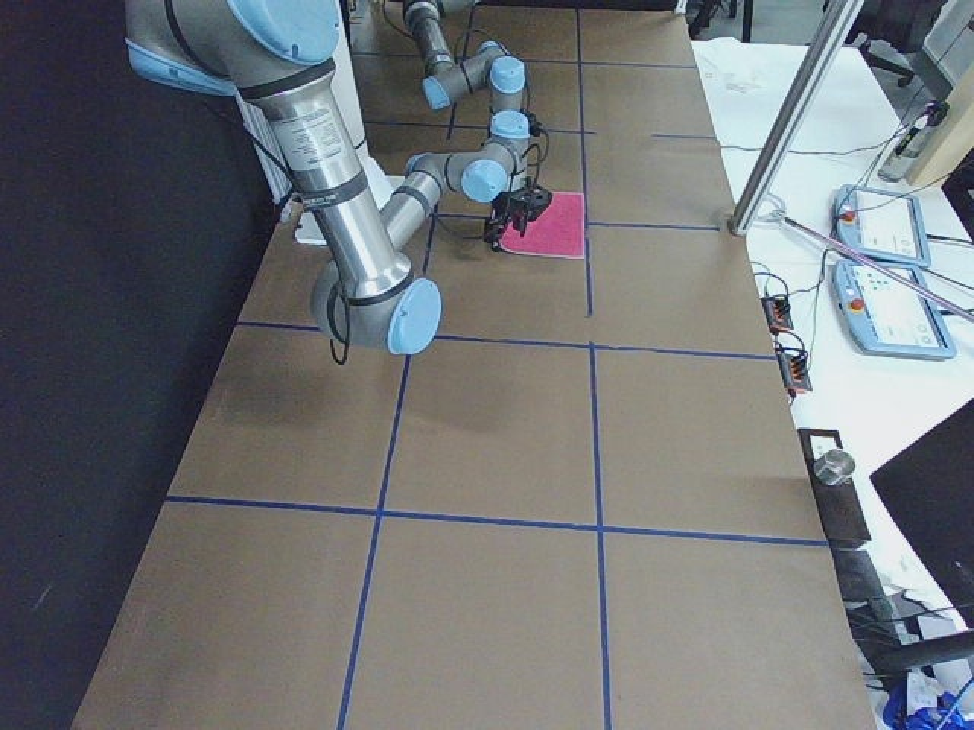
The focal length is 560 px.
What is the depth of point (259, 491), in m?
1.044
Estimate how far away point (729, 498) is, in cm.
103.7
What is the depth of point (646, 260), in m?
1.389
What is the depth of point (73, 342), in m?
0.884
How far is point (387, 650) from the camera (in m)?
0.893
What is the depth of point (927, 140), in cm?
162.3
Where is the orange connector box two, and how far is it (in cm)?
(792, 361), 129.2 cm
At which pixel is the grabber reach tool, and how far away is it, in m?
(770, 209), 1.628 m
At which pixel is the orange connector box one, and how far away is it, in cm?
(778, 311), 137.3 cm
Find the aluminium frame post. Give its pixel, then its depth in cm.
(767, 166), 126.2 cm
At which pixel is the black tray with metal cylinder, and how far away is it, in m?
(840, 505), 1.066 m
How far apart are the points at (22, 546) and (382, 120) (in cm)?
139.8
